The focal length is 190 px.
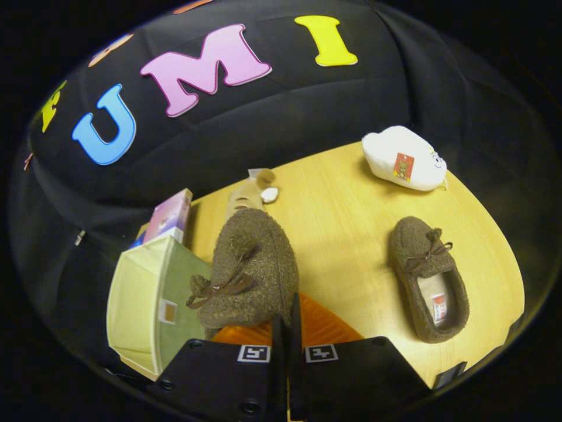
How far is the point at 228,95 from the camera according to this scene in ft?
1.580

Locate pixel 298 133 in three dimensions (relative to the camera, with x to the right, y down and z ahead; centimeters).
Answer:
(5.9, -31.0, 61.7)

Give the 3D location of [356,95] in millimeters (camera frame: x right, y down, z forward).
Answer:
(264, -485, 535)

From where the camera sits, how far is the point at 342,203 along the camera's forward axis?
1.358 feet

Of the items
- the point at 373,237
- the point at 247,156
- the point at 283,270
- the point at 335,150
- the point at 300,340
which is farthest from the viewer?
the point at 247,156

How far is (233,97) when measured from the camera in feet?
1.613

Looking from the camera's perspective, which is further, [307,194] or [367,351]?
[307,194]

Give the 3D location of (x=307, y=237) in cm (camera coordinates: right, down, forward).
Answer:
(5.4, 6.2, 38.6)

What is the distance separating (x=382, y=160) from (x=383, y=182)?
99mm

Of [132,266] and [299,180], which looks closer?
[132,266]

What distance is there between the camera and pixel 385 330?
0.198 m

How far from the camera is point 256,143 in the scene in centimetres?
61.8

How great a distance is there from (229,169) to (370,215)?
0.512 m

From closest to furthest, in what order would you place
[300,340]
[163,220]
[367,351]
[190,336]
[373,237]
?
1. [367,351]
2. [300,340]
3. [190,336]
4. [373,237]
5. [163,220]

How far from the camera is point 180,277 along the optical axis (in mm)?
260

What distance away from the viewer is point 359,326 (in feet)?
0.727

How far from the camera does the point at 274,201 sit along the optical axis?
1.646 ft

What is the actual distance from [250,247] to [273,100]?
579 millimetres

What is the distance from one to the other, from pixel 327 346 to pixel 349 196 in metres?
0.401

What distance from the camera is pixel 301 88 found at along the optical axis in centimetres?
50.2

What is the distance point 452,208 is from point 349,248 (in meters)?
0.259

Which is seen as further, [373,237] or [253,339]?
[373,237]

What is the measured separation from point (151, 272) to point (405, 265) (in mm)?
522
